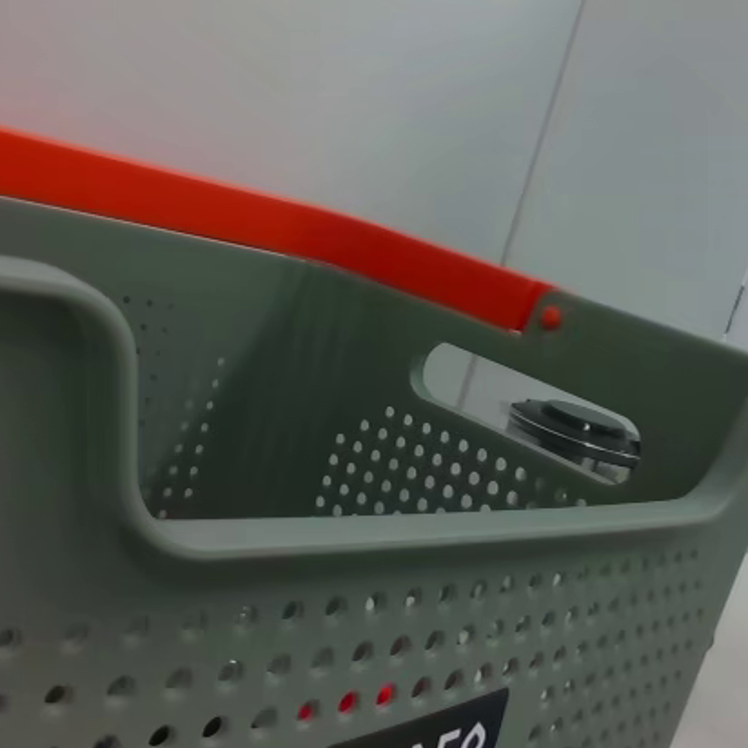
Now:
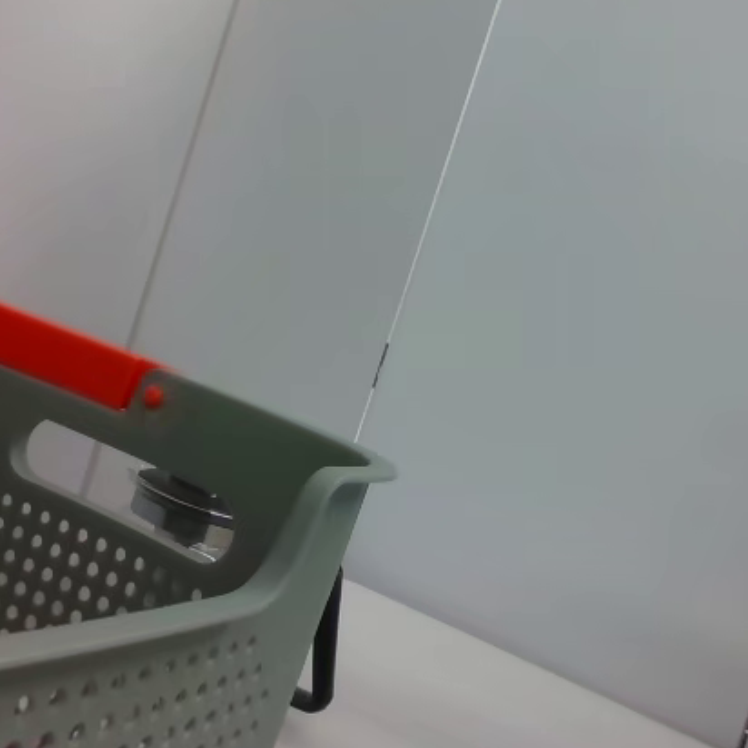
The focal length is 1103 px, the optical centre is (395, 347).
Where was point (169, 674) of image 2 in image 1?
[624, 574]
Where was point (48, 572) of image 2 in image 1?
[448, 490]
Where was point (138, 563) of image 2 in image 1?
[539, 483]
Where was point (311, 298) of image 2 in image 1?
[669, 237]
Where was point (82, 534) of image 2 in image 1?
[482, 454]
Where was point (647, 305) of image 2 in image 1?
out of view
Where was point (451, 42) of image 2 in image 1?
out of view
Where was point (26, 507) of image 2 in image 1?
[426, 427]
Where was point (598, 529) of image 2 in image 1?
out of view
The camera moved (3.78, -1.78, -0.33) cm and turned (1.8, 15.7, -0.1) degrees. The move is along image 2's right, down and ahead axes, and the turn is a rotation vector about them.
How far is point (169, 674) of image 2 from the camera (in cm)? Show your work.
Same point in image 1: (624, 574)
Lens distortion: small
Corrected for the turn = (624, 574) rotated by (-1.8, -15.7, 0.1) degrees = (318, 606)
Disparity in x = 318 - 169 = 149 px
Pixels from centre = 318 - 395 = -77 px
Depth = (focal length · move right - pixels from centre · move ahead) / disparity = (1103 · 3.78 - (-77) · (-0.33)) / 149 = (4169.34 - 25.41) / 149 = 4143.93 / 149 = 27.8 cm
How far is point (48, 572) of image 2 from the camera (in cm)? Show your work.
Same point in image 1: (448, 490)
Lens distortion: small
Corrected for the turn = (448, 490) rotated by (-1.8, -15.7, 0.1) degrees = (141, 529)
Disparity in x = 141 - 48 = 93 px
Pixels from centre = 141 - 395 = -254 px
Depth = (focal length · move right - pixels from centre · move ahead) / disparity = (1103 · 3.78 - (-254) · (-0.33)) / 93 = (4169.34 - 83.82) / 93 = 4085.52 / 93 = 43.9 cm
